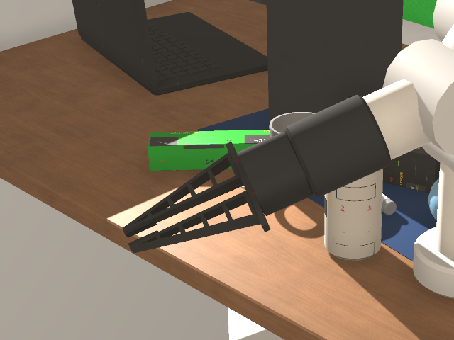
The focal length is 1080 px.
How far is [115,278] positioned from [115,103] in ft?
2.200

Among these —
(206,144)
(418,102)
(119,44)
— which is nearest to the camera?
(418,102)

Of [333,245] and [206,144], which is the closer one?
[333,245]

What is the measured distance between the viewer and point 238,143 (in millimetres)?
1381

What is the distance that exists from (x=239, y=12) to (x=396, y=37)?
2.066 ft

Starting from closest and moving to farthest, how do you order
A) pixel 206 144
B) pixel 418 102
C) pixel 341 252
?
pixel 418 102 → pixel 341 252 → pixel 206 144

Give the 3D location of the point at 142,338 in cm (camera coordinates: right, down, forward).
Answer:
(-18.2, 36.3, 230.9)

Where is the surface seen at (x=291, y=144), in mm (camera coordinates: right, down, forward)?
(57, -23, 950)

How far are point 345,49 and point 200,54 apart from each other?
0.393 meters

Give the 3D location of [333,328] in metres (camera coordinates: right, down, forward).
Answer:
(0.105, 0.157, 1.069)

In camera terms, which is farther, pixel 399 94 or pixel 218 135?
pixel 218 135

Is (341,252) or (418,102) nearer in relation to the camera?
(418,102)

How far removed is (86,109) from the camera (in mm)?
1600

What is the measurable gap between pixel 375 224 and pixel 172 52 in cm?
70.4

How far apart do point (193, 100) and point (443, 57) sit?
0.712 m

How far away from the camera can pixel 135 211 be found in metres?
1.305

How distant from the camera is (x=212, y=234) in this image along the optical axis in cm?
97.2

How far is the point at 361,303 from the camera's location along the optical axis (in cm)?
110.6

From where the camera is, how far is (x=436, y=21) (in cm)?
105.0

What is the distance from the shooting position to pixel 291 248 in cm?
121.2

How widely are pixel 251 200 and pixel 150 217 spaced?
0.310 feet

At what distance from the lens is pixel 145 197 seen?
4.389 feet

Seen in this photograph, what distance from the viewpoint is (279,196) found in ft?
3.126
